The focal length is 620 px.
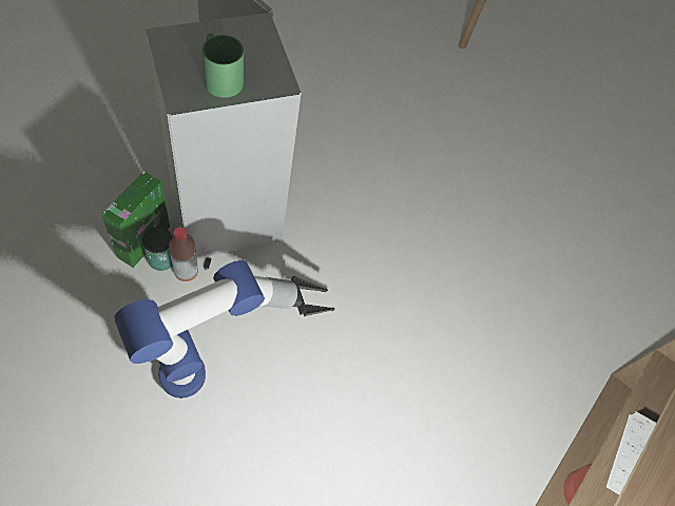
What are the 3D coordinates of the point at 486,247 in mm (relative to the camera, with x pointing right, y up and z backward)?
(427, 17, -1801)

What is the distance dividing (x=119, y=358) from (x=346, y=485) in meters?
0.62

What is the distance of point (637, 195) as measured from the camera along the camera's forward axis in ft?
6.47

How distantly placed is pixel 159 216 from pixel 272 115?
0.52 metres

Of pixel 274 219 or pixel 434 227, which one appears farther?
pixel 434 227

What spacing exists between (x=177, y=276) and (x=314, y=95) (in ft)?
2.53

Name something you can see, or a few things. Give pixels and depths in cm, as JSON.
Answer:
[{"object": "box", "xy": [135, 217], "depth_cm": 147.0}, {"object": "can", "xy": [157, 248], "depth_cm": 152.7}, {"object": "mug", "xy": [223, 74], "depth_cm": 112.4}, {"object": "bottle", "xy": [184, 255], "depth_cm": 149.1}]

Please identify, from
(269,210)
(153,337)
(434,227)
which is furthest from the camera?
(434,227)

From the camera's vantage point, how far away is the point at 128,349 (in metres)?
1.13

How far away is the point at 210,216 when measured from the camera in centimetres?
148.8

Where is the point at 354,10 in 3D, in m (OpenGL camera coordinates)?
(0.061, 0.866, -2.205)

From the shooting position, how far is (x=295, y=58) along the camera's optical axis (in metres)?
2.05

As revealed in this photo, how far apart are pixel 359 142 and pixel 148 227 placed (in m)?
0.71

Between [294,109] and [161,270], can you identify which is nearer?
[294,109]

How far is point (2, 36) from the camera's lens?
1926 mm

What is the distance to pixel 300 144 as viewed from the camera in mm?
1884

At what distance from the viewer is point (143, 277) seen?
1.60 m

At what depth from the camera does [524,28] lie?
227.6cm
